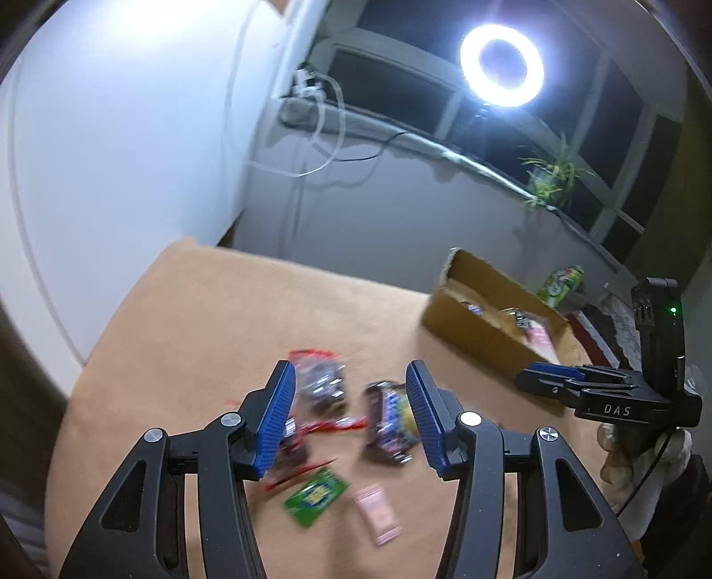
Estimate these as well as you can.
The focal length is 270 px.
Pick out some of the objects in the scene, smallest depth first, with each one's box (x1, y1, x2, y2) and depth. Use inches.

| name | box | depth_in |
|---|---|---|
| green snack packet | [284, 468, 348, 527] | 5.7 |
| pink plastic package | [353, 485, 402, 546] | 5.8 |
| clear plastic bag | [265, 416, 310, 485] | 6.1 |
| clear plastic bag | [289, 349, 348, 418] | 8.3 |
| cardboard box | [421, 249, 590, 380] | 16.9 |
| green potted plant | [520, 133, 593, 208] | 23.7 |
| white power adapter | [292, 68, 326, 100] | 24.9 |
| green plastic package | [537, 265, 584, 308] | 33.1 |

